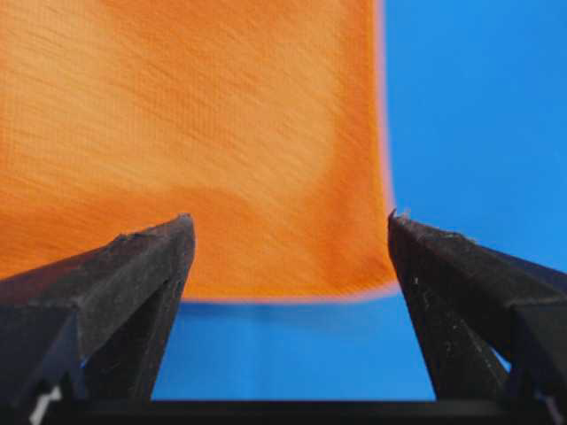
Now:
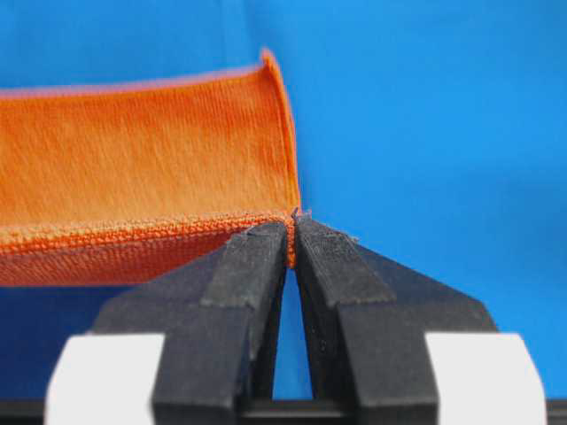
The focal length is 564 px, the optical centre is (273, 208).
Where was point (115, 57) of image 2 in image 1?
out of view
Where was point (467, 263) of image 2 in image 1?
out of view
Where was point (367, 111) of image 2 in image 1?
out of view
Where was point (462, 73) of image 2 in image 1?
out of view
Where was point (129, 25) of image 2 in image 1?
out of view
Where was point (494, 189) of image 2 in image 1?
out of view
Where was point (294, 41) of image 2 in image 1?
out of view
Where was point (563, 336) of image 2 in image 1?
out of view
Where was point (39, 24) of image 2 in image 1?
out of view
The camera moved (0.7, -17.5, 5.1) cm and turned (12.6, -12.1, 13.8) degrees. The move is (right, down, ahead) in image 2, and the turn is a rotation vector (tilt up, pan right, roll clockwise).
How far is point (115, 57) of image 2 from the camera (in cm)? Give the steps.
Same point in image 1: out of view, so can't triangulate
Depth: about 26.4 cm
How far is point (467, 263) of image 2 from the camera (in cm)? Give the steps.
Same point in image 1: out of view, so can't triangulate
Depth: about 23.8 cm
